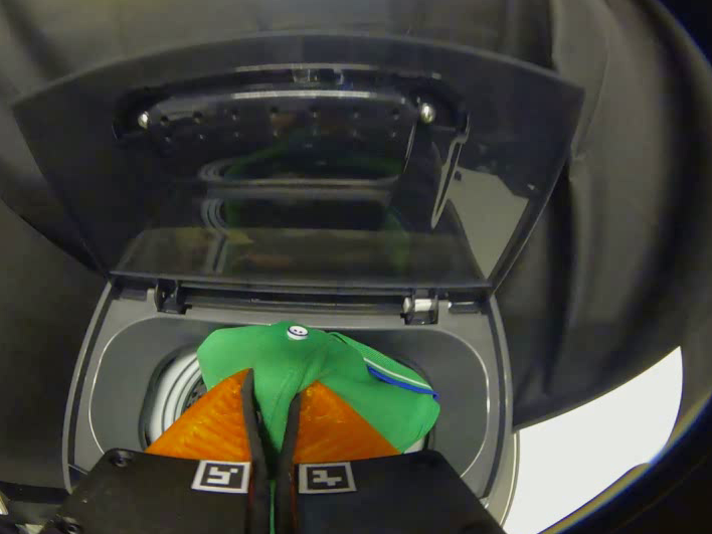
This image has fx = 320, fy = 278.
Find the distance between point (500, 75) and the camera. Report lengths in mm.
133

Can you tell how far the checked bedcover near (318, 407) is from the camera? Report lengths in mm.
not visible

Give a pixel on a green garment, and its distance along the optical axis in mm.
(322, 371), 138 mm

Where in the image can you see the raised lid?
(292, 169)

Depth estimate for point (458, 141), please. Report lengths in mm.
171

